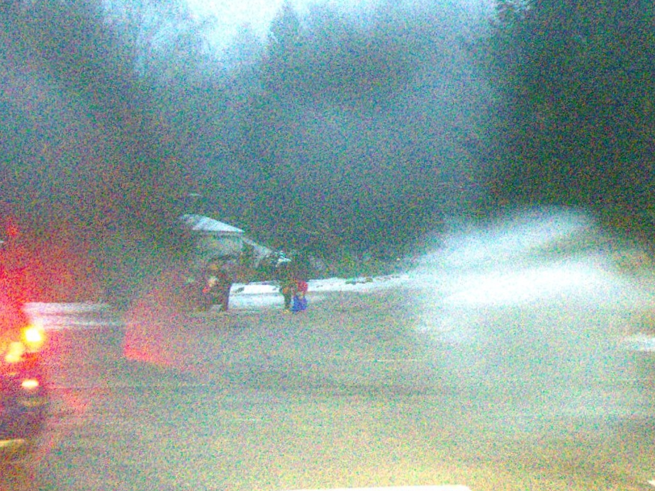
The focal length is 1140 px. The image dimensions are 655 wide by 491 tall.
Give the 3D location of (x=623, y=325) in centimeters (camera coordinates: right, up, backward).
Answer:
(704, -182, -2674)

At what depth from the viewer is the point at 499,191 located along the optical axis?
43280 millimetres

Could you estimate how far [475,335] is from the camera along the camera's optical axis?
94.3 feet

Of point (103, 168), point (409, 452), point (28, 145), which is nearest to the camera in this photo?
point (409, 452)

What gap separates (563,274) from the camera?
132 ft

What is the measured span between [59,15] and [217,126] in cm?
864

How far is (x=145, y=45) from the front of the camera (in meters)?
45.1

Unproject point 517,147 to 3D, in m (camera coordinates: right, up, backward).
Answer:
(7.53, 3.70, -44.84)

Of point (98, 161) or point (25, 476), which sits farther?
point (98, 161)

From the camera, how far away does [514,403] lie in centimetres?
1269

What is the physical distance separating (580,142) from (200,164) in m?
15.1

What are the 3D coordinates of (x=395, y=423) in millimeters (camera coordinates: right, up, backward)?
(653, -1635, -11011)

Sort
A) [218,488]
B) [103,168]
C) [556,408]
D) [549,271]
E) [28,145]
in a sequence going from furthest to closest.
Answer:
[103,168], [549,271], [28,145], [556,408], [218,488]

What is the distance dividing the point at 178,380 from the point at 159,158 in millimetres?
31137

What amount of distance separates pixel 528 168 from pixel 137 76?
51.6 feet

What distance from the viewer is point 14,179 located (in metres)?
40.3

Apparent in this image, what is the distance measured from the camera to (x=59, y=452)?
8.47 meters

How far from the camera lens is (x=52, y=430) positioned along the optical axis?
8.30 metres

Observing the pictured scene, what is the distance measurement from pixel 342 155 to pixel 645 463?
208 ft

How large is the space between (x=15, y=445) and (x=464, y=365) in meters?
10.3

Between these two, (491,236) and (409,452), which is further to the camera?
(491,236)

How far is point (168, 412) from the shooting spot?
12.1 metres

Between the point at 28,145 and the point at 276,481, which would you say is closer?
the point at 276,481
